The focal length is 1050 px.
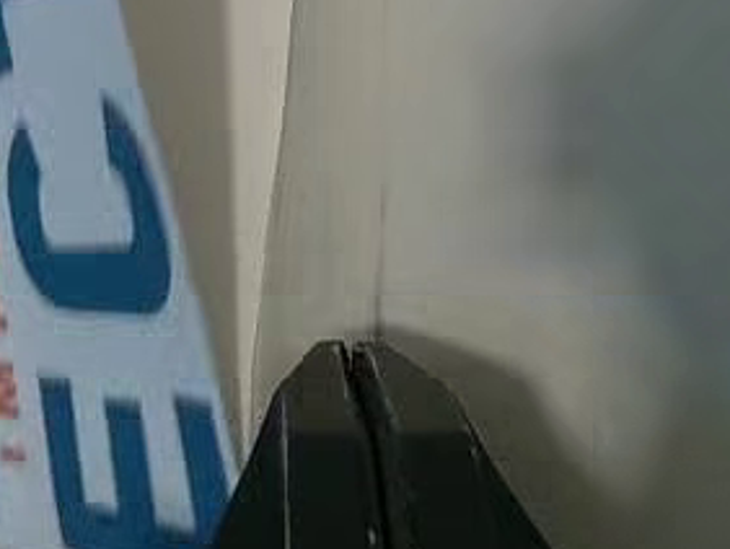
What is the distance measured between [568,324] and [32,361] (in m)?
0.07

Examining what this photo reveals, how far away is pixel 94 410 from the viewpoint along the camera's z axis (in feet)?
0.40

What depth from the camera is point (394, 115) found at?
0.11 meters

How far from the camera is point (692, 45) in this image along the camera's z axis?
9.1cm

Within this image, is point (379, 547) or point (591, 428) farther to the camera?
point (591, 428)

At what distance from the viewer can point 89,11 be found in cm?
11.1

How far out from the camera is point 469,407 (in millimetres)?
108

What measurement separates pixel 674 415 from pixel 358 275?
34 millimetres

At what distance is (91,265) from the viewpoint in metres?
0.12

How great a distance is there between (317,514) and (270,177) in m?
0.06

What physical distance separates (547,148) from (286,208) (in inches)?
1.19

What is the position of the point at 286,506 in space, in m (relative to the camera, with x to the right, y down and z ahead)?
(-0.006, 0.017, 0.077)

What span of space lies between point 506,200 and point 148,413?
0.04m

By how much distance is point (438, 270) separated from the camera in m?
0.11

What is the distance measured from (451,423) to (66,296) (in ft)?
0.19

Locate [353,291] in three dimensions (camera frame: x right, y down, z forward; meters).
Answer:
(-0.001, 0.002, 0.111)

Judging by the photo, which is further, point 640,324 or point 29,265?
point 29,265

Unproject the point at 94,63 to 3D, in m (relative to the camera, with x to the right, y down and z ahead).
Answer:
(-0.030, -0.023, 0.113)

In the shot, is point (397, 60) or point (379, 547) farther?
point (397, 60)

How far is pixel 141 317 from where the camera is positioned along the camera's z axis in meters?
0.12

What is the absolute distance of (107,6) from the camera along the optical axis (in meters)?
0.11
